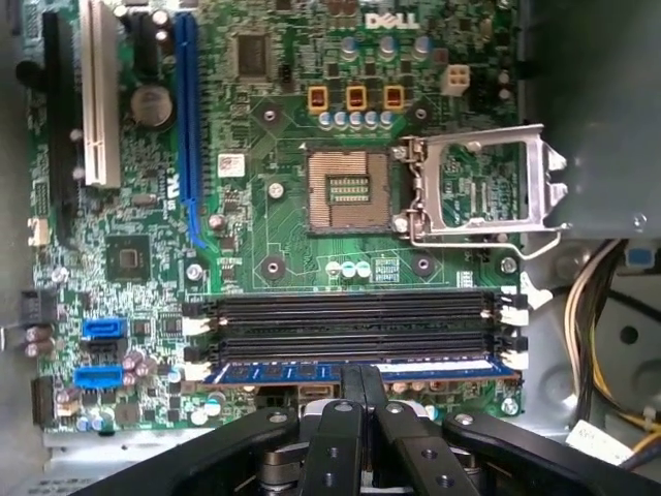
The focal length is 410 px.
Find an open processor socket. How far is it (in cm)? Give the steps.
Pixel: (350, 192)
Edge pixels: (349, 150), (349, 233)
Span in pixels = 233 - 150 = 83 px
Actual span ~ 4.1 cm
Distance = focal length * actual span / span in pixels = 410 * 4.1 / 83 = 20.3 cm
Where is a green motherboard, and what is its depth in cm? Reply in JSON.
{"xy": [280, 237], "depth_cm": 20.3}
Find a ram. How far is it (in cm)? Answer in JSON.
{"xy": [326, 372], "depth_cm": 18.8}
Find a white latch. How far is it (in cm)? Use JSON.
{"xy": [513, 361], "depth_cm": 18.8}
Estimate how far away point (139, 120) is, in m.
0.195
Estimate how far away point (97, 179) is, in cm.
18.7
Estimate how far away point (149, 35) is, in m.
0.195
